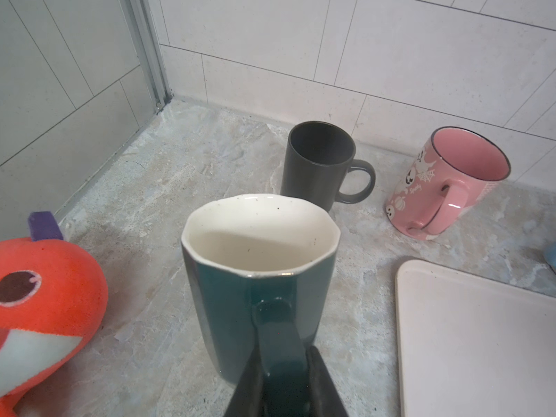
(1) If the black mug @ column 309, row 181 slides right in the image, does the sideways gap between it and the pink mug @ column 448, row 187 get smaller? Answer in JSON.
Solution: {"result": "yes"}
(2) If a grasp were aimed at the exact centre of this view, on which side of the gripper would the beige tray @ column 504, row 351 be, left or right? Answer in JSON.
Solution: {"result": "right"}
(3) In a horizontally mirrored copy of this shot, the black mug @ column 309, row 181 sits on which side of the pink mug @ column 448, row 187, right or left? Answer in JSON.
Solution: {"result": "right"}
